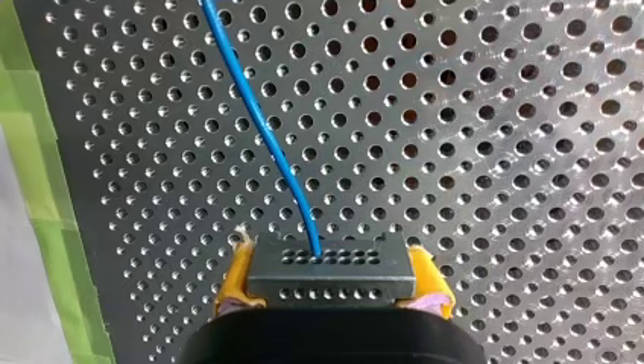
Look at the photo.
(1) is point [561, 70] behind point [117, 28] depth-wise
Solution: no
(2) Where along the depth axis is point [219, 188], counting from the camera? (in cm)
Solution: 30.1 cm
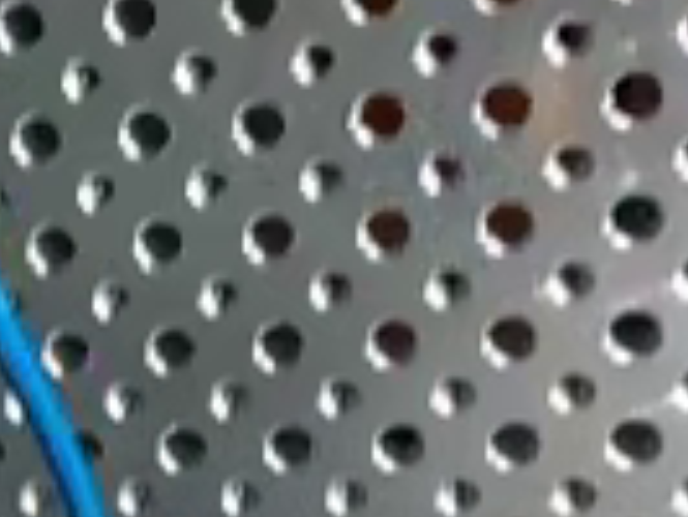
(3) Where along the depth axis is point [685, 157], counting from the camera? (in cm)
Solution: 26.5 cm
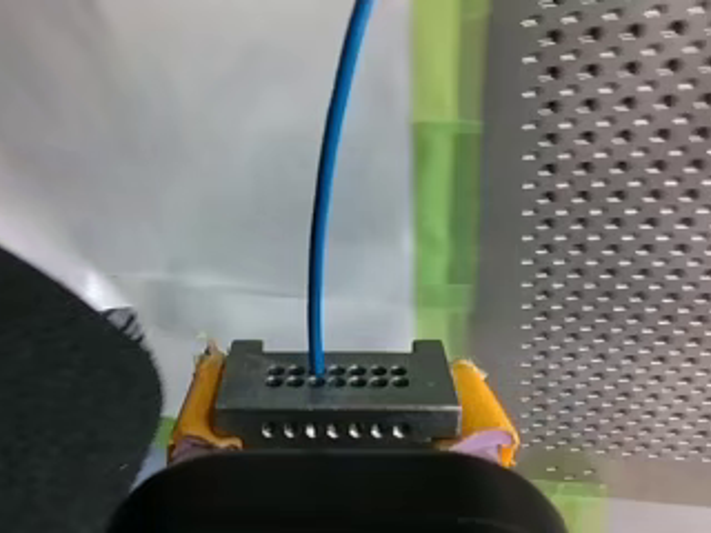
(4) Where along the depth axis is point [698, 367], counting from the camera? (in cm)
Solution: 49.3 cm
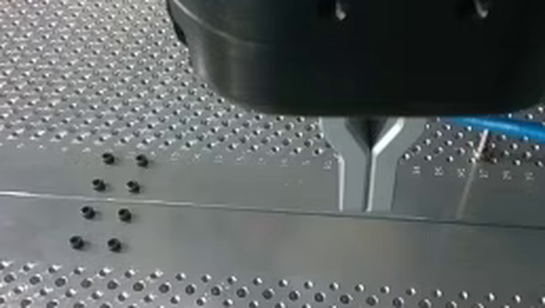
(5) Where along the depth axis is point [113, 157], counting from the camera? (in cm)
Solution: 58.9 cm
